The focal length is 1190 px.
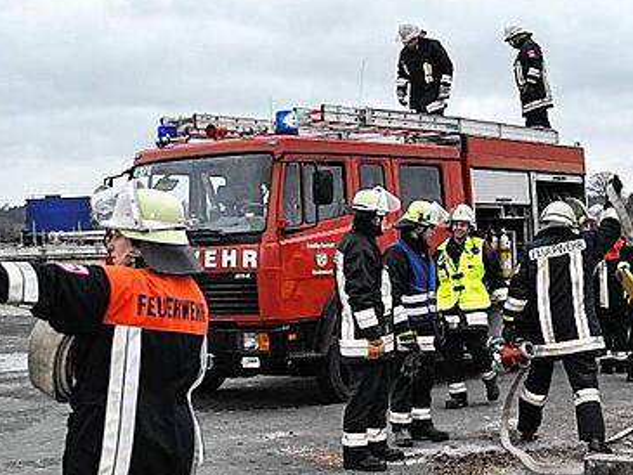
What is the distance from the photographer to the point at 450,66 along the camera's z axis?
1424 centimetres

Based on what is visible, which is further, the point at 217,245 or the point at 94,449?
the point at 217,245

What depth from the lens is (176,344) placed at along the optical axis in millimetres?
3927

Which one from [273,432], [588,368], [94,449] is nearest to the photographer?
[94,449]

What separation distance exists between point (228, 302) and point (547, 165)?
542 centimetres

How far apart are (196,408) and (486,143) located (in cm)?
452

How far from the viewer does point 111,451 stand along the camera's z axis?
12.4ft

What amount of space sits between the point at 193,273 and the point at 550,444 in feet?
16.9

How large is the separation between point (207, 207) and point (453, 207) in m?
2.93

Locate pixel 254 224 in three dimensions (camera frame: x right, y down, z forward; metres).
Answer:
(-0.55, -0.12, 10.58)

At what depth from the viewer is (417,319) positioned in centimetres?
916

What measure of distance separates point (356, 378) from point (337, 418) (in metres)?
2.19

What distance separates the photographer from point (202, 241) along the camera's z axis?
10.7 meters

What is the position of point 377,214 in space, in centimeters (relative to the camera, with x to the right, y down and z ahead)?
(42, -16, 816)

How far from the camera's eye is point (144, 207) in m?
4.02

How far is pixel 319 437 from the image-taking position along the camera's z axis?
363 inches

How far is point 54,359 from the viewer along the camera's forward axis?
3940mm

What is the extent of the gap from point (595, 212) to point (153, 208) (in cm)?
924

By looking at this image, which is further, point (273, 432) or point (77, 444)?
point (273, 432)

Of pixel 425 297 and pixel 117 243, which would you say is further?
pixel 425 297

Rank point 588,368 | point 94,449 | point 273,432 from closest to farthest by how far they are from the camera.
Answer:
point 94,449 → point 588,368 → point 273,432

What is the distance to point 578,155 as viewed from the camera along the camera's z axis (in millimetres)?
15189

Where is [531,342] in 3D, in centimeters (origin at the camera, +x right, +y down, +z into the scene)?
(152, 74, 833)
